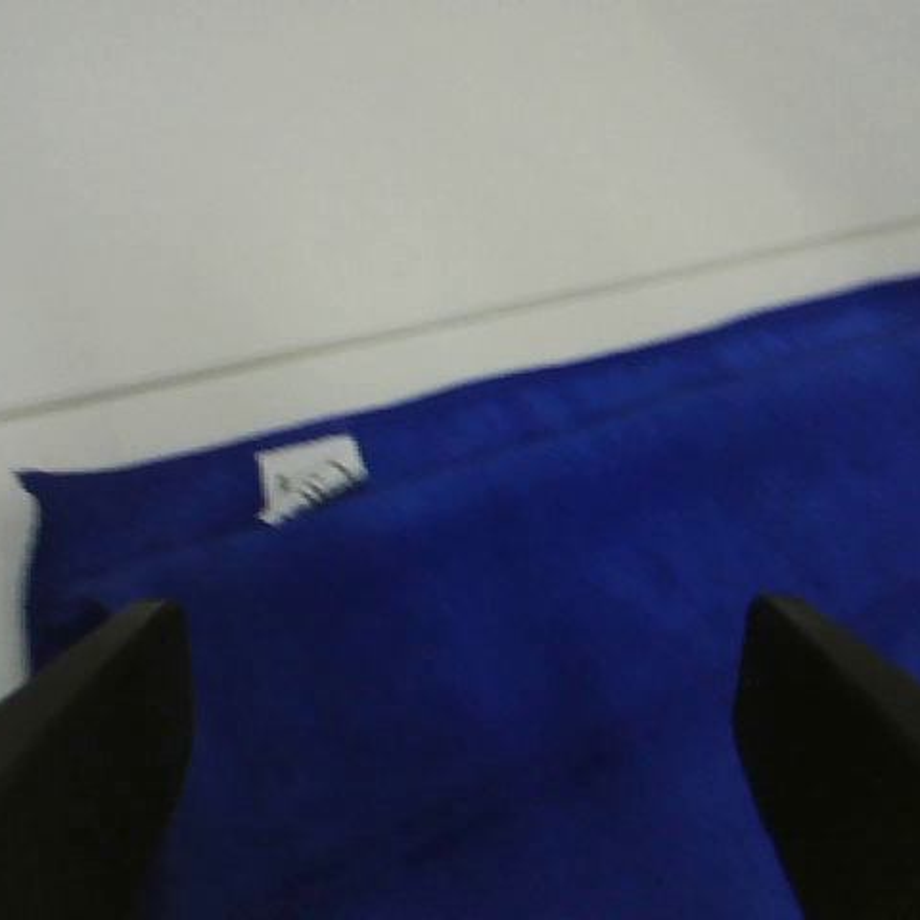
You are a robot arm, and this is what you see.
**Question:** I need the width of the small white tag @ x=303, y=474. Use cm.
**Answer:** 1.7 cm

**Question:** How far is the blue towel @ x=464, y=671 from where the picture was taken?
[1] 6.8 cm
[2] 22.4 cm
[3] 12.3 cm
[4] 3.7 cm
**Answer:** 2

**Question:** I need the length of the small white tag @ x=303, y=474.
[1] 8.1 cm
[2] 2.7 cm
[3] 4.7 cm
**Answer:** 2

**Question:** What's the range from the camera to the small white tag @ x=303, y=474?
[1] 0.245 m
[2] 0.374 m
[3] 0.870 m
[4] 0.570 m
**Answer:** 1

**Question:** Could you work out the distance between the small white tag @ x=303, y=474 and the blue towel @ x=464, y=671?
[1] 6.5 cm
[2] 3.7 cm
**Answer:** 1

